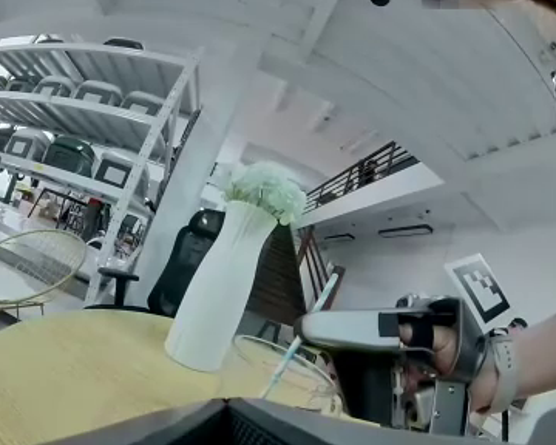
1. Which is nearest the camera out of the point at x=102, y=421 and the point at x=410, y=209?
point at x=102, y=421
2. What depth would a depth sensor at the camera report for the point at x=206, y=351? Give it in centimeters.
26
3. How far are the point at x=206, y=351 and the point at x=213, y=274 from each other? Give it in centimeters.
11
4. So is the point at x=431, y=280 further from the camera than 700 centimetres, would you say? Answer yes or no.
no
5. What's the camera's distance to the point at x=213, y=274? Give it in centimeters.
29
6. What distance is there between the point at x=223, y=275 and the point at x=431, y=280? Give it in centimeters.
412
